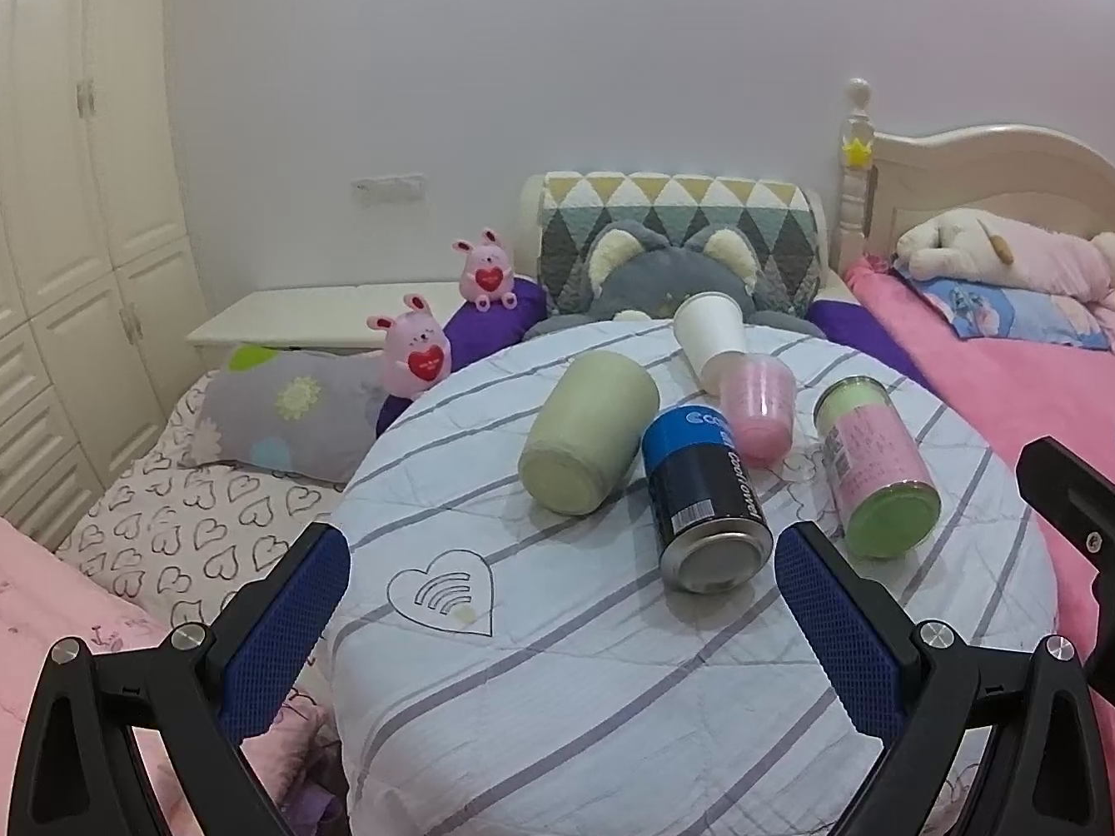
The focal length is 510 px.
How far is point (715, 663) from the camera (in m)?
0.228
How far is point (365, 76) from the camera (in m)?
1.191
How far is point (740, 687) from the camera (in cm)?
21.4
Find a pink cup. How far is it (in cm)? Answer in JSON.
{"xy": [758, 391], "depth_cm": 36.1}
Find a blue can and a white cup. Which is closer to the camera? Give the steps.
Blue can: pixel (716, 538), depth ≈ 24.7 cm
White cup: pixel (706, 324), depth ≈ 46.4 cm
Comparison: 24.7 < 46.4
Answer: blue can
